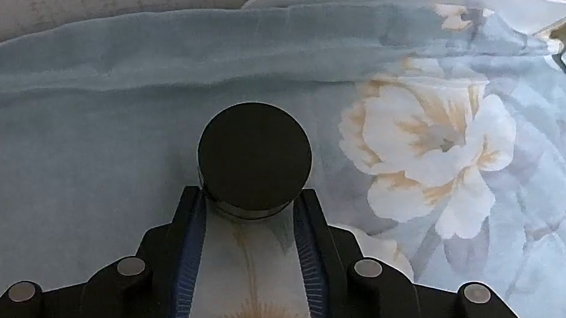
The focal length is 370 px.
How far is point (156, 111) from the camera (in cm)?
13.2
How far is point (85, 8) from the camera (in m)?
0.12
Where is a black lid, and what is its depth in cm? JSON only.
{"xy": [254, 162], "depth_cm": 10.7}
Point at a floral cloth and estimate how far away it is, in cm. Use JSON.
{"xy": [460, 255], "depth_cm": 12.3}
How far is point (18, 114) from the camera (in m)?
0.12
